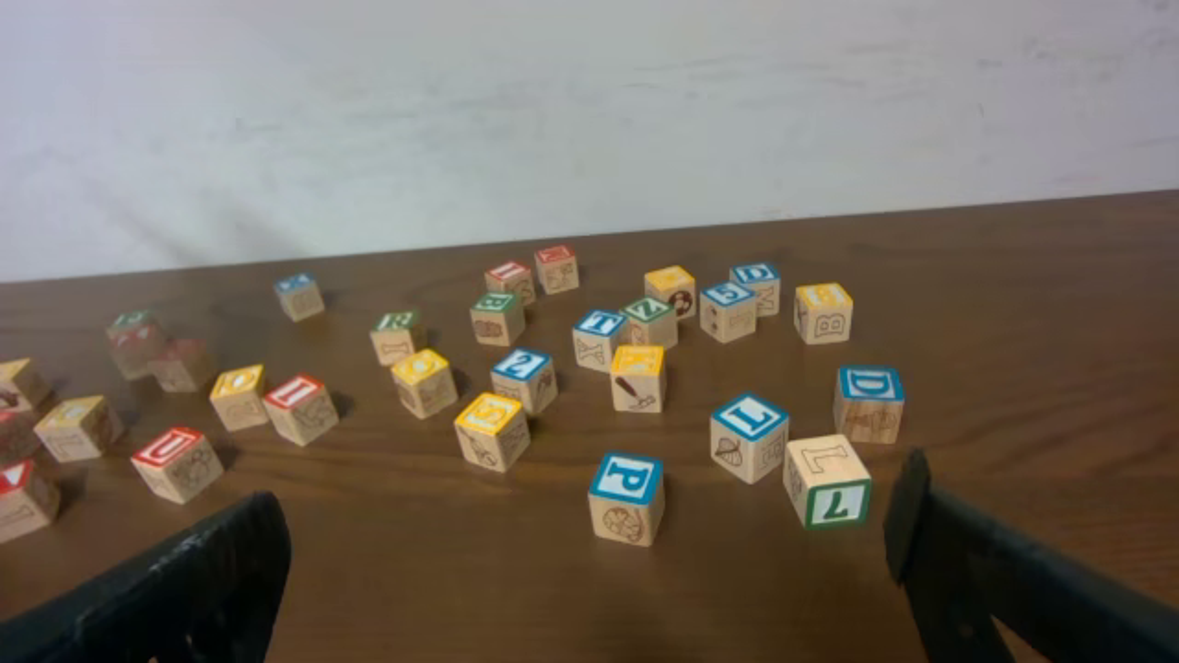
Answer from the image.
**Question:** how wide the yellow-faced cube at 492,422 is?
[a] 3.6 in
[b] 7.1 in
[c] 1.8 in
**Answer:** [c] 1.8 in

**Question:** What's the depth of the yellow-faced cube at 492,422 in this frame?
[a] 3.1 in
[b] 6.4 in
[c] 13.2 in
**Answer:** [c] 13.2 in

